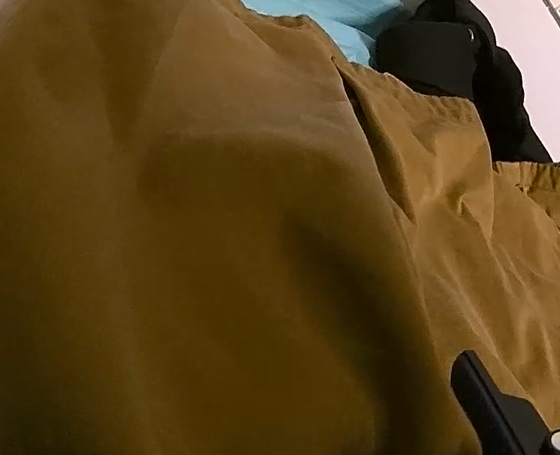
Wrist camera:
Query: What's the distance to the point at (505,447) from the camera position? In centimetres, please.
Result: 6.5
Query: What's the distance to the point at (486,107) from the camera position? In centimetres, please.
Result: 36.6
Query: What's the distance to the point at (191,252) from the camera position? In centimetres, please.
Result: 8.2
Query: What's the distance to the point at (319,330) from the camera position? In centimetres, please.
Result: 8.4
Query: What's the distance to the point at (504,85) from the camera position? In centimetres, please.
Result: 34.7
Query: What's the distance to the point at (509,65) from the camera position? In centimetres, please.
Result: 34.3
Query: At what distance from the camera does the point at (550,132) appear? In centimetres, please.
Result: 65.8
